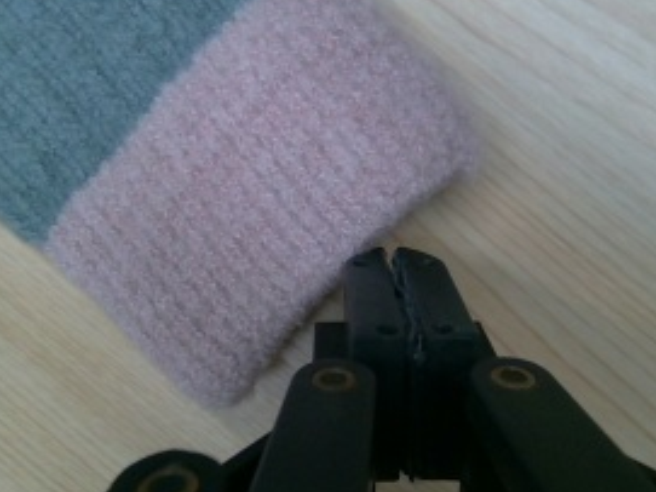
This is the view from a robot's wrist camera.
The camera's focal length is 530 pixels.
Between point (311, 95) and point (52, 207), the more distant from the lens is point (52, 207).
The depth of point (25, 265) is 12.6 centimeters.
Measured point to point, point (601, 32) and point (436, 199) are 4.8 centimeters apart.
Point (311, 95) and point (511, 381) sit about 5.9 centimeters from each other.
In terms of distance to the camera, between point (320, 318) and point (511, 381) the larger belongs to point (320, 318).
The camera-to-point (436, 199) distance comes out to 11.3 centimeters.
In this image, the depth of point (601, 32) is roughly 10.6 centimeters.
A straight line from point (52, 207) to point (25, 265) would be 1.7 centimeters long.
